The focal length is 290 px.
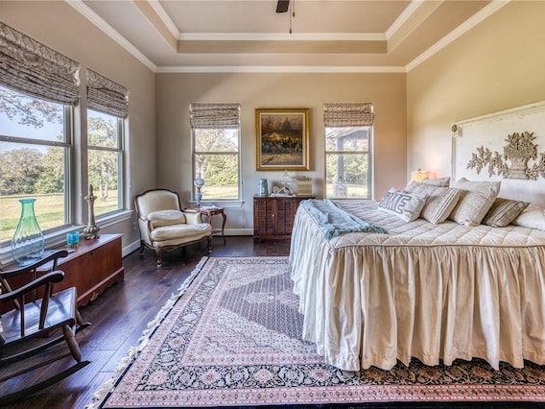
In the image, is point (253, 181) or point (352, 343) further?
point (253, 181)

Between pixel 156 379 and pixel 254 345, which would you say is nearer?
pixel 156 379

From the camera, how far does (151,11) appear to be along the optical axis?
3.75 meters

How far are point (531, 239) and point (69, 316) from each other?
297 centimetres

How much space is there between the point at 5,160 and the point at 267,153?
3.69 metres

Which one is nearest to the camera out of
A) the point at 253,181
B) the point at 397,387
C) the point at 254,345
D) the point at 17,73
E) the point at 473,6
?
the point at 397,387

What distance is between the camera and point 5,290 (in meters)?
2.00

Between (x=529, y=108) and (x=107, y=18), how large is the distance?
4.85 m

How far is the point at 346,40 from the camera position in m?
4.62

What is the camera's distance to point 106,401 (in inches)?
63.6

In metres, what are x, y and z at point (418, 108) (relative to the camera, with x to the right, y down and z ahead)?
(2.58, -1.70, 4.95)

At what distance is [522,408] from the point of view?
1466 mm

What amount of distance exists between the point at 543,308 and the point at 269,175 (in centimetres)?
443

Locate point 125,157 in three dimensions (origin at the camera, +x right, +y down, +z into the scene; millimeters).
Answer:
(-2271, -721, 4577)

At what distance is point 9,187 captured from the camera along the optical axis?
8.72 feet

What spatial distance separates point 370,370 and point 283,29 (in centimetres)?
460

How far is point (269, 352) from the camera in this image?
6.55ft

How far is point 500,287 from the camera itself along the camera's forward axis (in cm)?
167

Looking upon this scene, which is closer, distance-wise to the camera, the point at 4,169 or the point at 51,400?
the point at 51,400

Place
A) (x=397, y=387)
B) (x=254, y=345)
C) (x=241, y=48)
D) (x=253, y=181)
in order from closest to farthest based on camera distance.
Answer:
1. (x=397, y=387)
2. (x=254, y=345)
3. (x=241, y=48)
4. (x=253, y=181)

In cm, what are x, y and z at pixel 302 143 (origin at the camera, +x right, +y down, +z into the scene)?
(59, -116, 547)

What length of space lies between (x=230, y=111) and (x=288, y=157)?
1373mm

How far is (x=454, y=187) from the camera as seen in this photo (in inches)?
111
